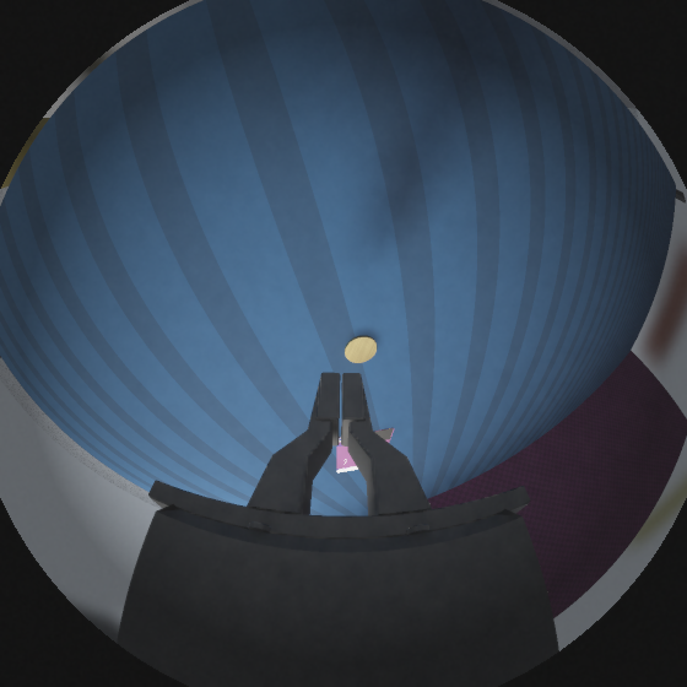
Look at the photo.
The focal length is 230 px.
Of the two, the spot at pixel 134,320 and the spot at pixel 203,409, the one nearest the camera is the spot at pixel 134,320.
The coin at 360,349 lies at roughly fourteen centimetres from the camera.
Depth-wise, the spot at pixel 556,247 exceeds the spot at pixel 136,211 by five centimetres.
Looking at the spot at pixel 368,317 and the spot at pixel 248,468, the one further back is the spot at pixel 248,468.
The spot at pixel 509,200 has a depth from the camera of nine centimetres.
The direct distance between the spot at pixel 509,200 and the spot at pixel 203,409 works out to twenty-four centimetres.
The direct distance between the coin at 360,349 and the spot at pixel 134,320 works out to fourteen centimetres.
